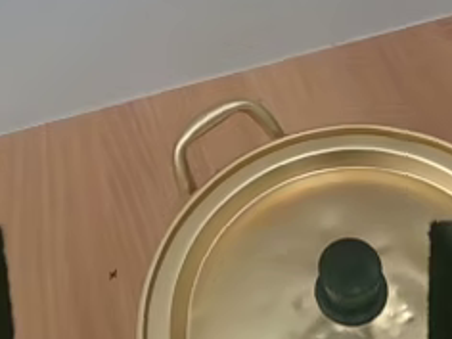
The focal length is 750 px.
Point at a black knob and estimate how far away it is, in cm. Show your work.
Pixel: (349, 288)
Edges: (338, 239), (359, 325)
Apparent span = √((359 - 338)² + (325 - 239)²) = 89 px
True span ≈ 3.5 cm
Depth = focal length · true span / apparent span = 750 · 3.5 / 89 = 29.5 cm
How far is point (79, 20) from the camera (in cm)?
41.6
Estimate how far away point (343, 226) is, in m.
0.32
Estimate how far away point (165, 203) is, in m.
0.42
